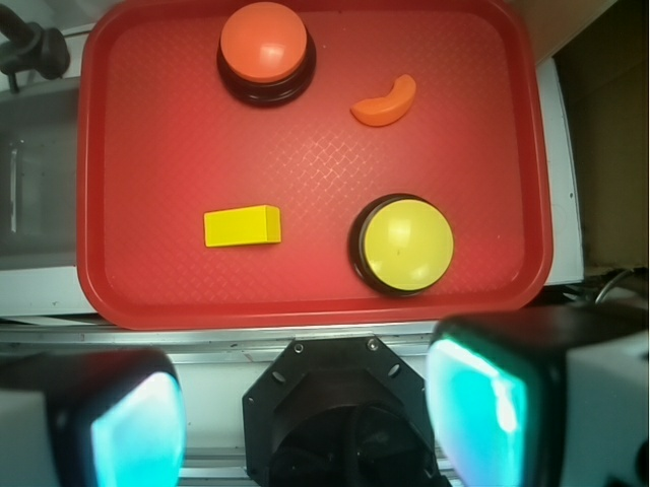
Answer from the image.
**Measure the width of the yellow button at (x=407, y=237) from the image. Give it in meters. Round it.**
0.07 m.

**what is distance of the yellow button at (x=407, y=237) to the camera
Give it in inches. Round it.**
10 in.

